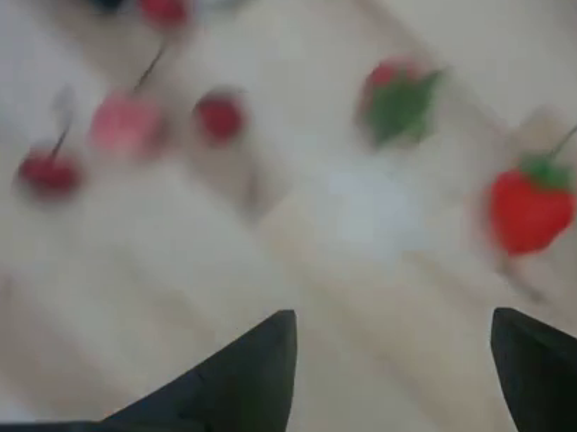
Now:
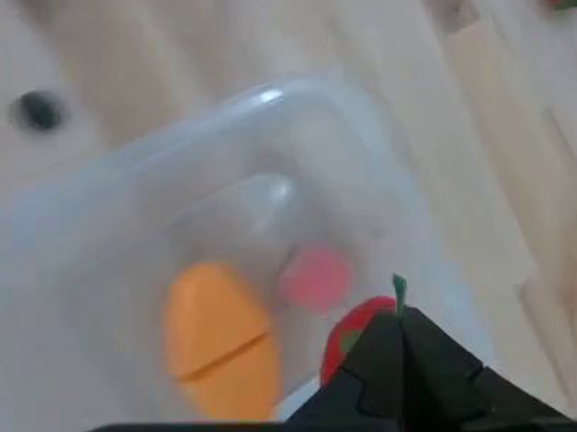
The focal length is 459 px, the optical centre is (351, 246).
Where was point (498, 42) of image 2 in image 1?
[322, 204]
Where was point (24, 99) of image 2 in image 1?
out of view
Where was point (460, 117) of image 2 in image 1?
[296, 306]
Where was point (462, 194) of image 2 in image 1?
[322, 393]
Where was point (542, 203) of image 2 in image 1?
[438, 368]
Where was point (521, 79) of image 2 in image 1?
[365, 233]
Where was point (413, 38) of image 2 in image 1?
[214, 243]
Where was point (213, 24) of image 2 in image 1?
[2, 315]
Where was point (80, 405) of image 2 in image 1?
out of view
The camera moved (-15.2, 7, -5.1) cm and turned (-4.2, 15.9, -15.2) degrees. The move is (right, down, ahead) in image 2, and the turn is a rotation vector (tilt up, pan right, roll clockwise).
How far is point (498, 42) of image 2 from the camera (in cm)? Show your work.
In image 1: (322, 204)
Lens distortion: small
Corrected for the turn = (322, 204) rotated by (4.2, -15.9, 15.2) degrees = (207, 143)
Disparity in x = 207 - 498 = -291 px
Pixels from centre = 207 - 351 = -144 px
Depth = (focal length * move right - pixels from centre * move ahead) / disparity = (459 * (-15.2) - (-144) * (-5.1)) / (-291) = (-6976.8 - 734.4) / (-291) = -7711.2 / (-291) = 26.5 cm
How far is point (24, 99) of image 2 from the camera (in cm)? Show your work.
In image 1: out of view, so can't triangulate
Estimated depth: about 18.6 cm
